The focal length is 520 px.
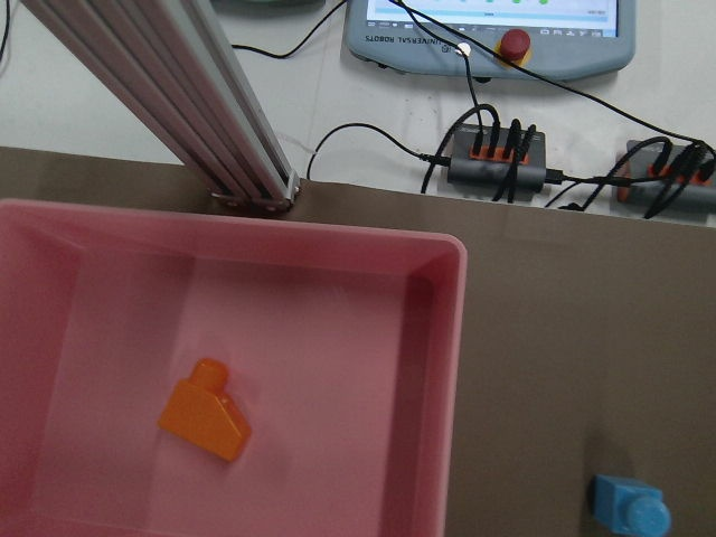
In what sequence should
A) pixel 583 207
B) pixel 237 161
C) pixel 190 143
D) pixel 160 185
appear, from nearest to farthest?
pixel 190 143 < pixel 237 161 < pixel 160 185 < pixel 583 207

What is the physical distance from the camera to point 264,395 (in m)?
0.41

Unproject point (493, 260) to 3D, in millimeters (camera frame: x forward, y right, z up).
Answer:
(421, 110, 5)

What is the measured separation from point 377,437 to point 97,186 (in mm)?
323

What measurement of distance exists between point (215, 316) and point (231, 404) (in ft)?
0.24

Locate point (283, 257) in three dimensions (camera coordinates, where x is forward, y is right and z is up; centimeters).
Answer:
(41.2, -6.0, 0.7)

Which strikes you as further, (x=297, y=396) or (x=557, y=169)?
(x=557, y=169)

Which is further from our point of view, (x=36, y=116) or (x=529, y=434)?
(x=36, y=116)

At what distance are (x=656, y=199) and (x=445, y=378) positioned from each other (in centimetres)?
29.0

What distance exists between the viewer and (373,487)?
392mm

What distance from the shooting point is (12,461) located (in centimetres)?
38.3

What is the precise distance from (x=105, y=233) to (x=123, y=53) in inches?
7.84

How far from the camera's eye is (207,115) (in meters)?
0.28

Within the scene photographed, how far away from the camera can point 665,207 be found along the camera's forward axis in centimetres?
46.5

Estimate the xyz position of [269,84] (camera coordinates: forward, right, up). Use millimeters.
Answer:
(582, -102, 205)

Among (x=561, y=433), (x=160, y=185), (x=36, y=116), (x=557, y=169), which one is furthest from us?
(x=36, y=116)

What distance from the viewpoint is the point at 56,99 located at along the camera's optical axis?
59.5cm

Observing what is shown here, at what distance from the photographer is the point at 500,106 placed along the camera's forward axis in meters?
0.56

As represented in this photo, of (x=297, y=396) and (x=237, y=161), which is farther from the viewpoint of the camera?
(x=297, y=396)

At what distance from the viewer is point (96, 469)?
0.41 metres

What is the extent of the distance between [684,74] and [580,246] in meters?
0.29

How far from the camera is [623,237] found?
0.42 metres

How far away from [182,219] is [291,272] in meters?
0.11
